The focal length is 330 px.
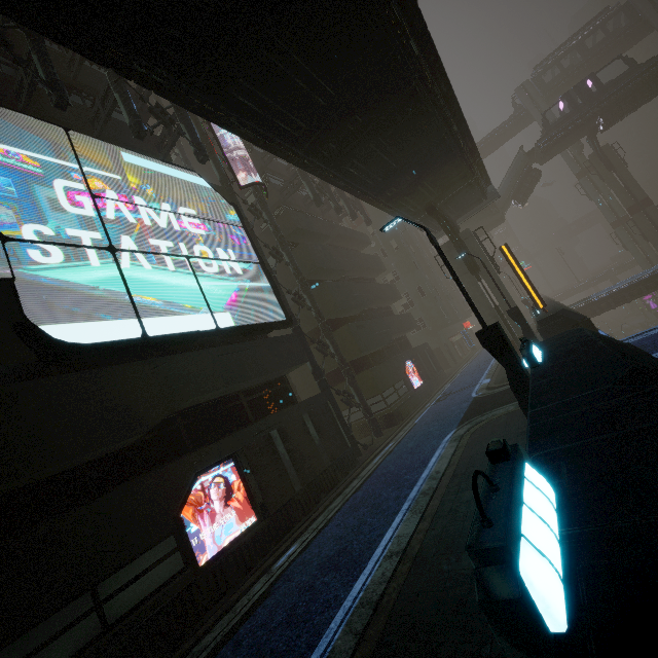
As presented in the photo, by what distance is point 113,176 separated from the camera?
1155cm

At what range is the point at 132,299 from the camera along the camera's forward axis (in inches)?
387

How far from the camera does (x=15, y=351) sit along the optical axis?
7.91 m

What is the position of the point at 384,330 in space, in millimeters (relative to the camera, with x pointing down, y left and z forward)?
(110, -3911, 23391)

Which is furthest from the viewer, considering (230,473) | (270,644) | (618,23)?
(618,23)

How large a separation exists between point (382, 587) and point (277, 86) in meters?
11.5

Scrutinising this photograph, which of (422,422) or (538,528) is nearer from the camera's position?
(538,528)

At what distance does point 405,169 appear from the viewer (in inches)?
613

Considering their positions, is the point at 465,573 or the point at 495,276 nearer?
the point at 465,573

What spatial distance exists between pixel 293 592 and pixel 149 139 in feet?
62.4

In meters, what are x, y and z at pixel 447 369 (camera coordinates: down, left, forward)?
(4.26, -12.45, 34.50)

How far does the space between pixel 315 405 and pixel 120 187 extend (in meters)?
10.9

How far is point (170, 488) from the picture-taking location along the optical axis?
332 inches

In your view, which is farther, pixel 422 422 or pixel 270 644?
pixel 422 422

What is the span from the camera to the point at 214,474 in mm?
9453

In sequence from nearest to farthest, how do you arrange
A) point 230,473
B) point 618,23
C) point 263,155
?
point 230,473 < point 263,155 < point 618,23

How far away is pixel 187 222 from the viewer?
43.4 feet

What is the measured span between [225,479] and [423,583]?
20.7ft

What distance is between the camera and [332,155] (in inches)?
483

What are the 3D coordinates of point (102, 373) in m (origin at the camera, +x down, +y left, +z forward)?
(1.16, 5.88, 8.53)

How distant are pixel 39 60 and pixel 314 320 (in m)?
15.5

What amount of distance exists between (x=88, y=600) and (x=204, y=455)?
360 centimetres

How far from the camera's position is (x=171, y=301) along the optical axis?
35.5 ft
